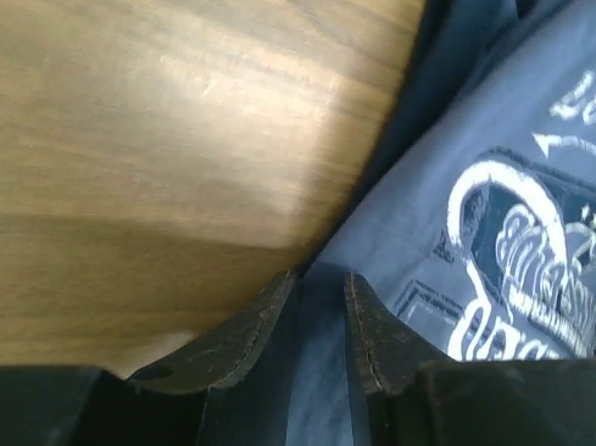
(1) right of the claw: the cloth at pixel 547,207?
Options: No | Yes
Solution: Yes
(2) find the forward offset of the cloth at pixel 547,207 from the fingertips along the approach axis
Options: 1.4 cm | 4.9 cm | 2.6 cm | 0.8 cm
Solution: 4.9 cm
